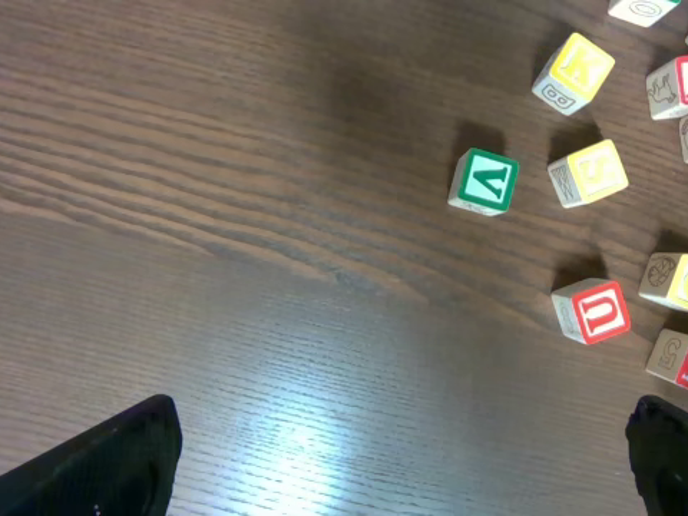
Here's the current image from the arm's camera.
The physical width of the pale block located at (485,179) comes out to 3.3 cm.
distance from the pale block located at (485,179) to the yellow block located at (584,65) is roughly 8.9 cm
To grasp the yellow block located at (584,65), the gripper must open about 3.0 cm.
